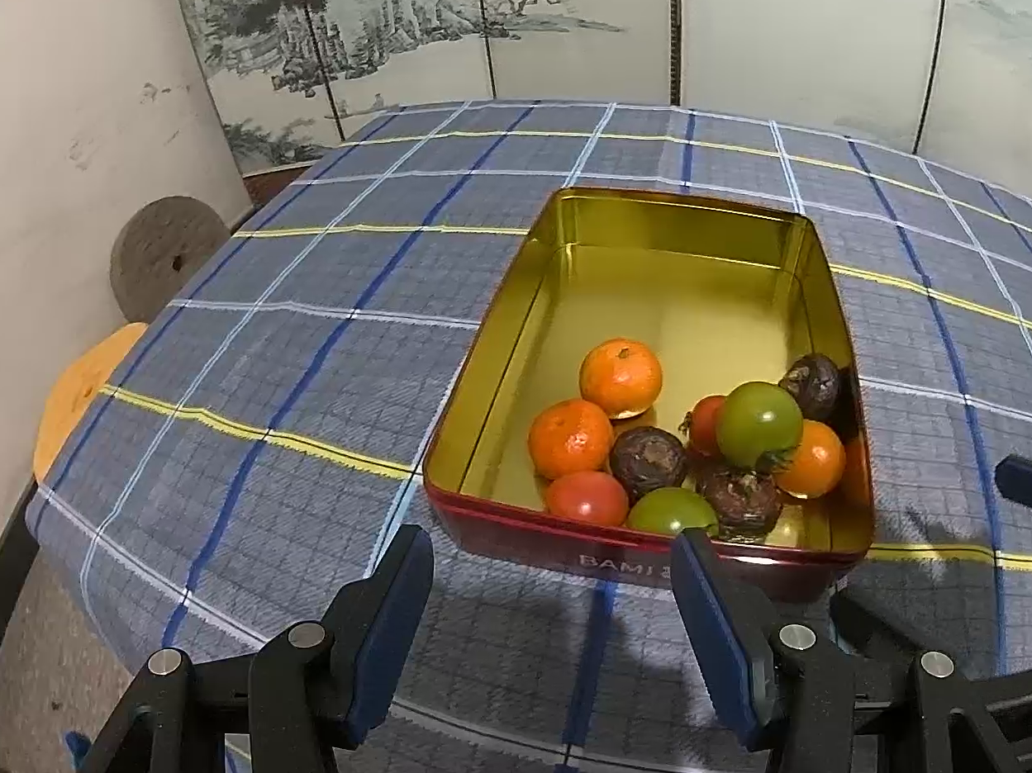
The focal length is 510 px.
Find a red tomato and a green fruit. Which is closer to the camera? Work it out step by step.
Red tomato: pixel (701, 423), depth ≈ 22.0 cm
Green fruit: pixel (760, 423), depth ≈ 18.5 cm
Compare the depths: 18.5 < 22.0
Closer to the camera: green fruit
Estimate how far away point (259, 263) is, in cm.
39.9
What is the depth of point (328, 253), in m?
0.391
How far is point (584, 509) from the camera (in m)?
0.197
